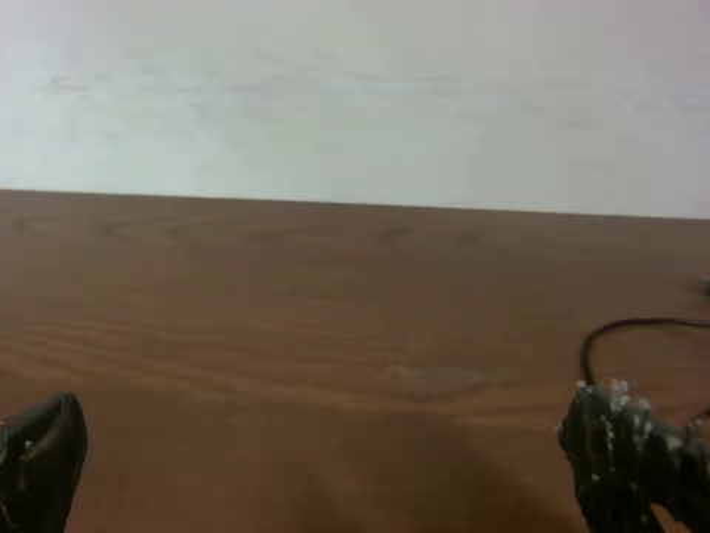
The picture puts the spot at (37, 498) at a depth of 7.8 cm.
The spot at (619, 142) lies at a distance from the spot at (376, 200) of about 28.3 cm.
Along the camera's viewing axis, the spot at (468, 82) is 54.3 cm out.
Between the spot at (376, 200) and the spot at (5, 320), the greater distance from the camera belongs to the spot at (376, 200).
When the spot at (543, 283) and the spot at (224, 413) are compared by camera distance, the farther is the spot at (543, 283).
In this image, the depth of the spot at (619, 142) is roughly 56.8 cm.
